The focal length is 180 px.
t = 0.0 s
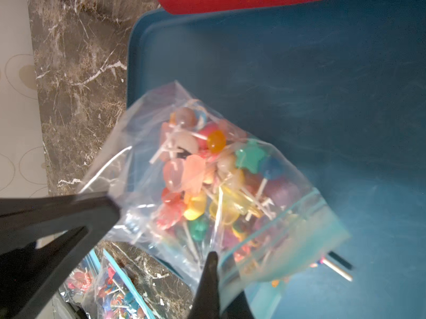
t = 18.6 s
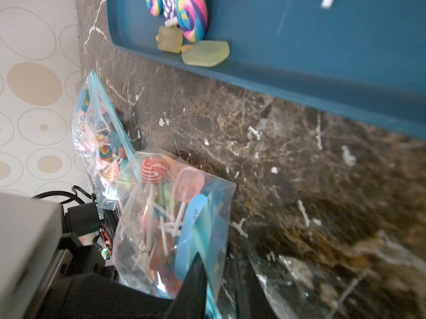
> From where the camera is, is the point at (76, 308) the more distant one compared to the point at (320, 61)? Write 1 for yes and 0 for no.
1
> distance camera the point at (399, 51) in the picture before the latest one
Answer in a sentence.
From the lens, the point at (399, 51) in the picture before the latest one is about 0.097 meters away.
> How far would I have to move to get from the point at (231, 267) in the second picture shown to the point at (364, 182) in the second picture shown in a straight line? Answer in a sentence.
Measured in 3D, the distance from the point at (231, 267) in the second picture shown to the point at (364, 182) in the second picture shown is 0.089 meters.
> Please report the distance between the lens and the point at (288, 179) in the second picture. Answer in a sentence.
The point at (288, 179) in the second picture is at a depth of 0.078 meters.
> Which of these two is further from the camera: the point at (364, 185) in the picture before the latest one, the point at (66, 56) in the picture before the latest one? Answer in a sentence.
Ranking the point at (364, 185) in the picture before the latest one and the point at (66, 56) in the picture before the latest one by depth, the farther comes out as the point at (66, 56) in the picture before the latest one.
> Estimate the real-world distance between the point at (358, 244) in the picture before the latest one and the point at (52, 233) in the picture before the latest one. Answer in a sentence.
The point at (358, 244) in the picture before the latest one and the point at (52, 233) in the picture before the latest one are 0.180 meters apart.
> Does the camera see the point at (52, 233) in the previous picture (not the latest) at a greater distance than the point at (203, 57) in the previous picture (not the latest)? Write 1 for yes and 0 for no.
0
